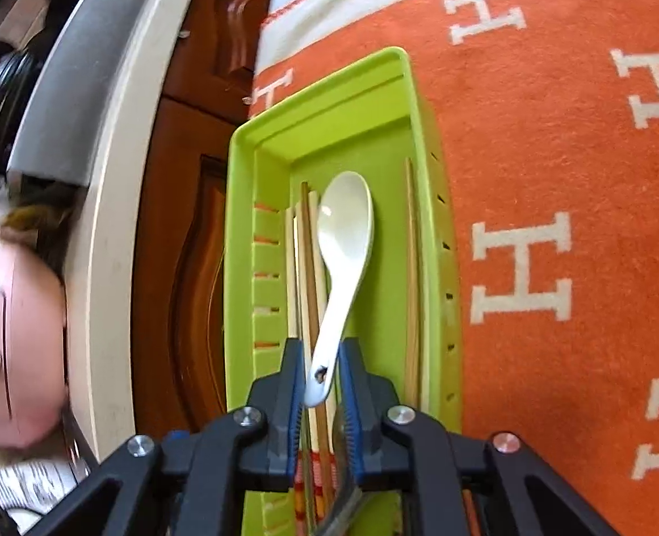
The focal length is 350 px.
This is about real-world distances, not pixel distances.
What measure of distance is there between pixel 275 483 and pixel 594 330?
0.422ft

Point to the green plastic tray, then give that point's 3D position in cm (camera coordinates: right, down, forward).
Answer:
(345,92), at (0.9, -8.7, 15.7)

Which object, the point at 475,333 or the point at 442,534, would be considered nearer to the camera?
the point at 442,534

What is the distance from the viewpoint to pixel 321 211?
0.623ft

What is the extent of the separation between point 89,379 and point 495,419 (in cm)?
26.9

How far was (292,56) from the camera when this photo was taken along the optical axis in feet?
0.798

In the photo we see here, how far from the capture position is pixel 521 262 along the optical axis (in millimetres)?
133

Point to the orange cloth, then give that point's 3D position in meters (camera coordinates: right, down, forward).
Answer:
[600,206], at (0.114, -0.024, 0.111)

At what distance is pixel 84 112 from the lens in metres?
0.260

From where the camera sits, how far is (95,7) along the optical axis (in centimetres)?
25.1

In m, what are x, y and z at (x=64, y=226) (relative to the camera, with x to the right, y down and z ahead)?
(-0.323, -0.048, 0.332)

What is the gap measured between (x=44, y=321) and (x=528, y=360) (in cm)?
39.5

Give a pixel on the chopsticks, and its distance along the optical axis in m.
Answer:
[309,264], 0.200 m

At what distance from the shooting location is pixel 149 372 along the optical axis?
0.267 m

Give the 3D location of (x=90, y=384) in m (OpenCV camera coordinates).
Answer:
(-0.181, 0.091, 0.209)

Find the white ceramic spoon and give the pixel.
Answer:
[343, 240]

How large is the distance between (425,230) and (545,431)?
102 mm

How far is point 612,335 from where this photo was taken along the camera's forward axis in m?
0.104

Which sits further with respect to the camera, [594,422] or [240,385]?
[240,385]

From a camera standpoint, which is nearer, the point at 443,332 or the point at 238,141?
the point at 443,332

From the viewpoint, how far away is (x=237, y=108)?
38.1 cm
